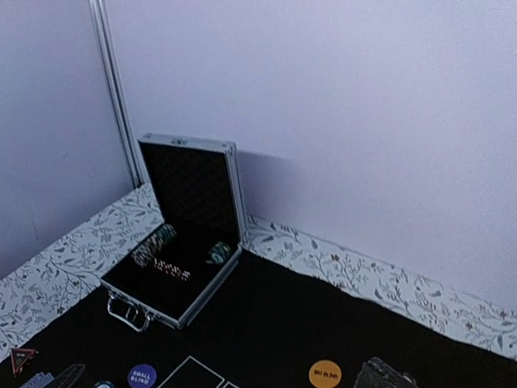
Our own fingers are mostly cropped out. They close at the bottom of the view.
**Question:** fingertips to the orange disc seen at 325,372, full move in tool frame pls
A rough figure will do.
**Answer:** right by 15 centimeters, down by 28 centimeters, forward by 21 centimeters

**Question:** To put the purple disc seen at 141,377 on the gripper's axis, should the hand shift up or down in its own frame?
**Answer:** down

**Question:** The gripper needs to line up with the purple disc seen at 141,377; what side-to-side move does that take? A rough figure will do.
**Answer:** left by 12 centimeters

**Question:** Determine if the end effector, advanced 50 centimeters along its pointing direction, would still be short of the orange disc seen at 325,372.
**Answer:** nope

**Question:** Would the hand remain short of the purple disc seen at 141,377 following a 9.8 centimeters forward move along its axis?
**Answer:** yep

